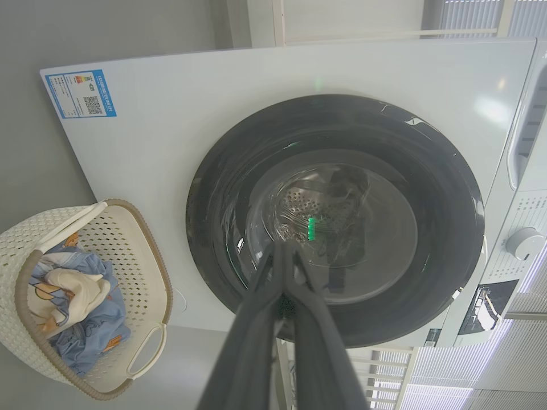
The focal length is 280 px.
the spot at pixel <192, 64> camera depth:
38.1 cm.
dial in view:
Yes.
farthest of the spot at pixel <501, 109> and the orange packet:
Not visible.
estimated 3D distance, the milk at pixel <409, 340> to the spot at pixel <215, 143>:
Not in this picture.
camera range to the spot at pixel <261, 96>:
38.4 cm.
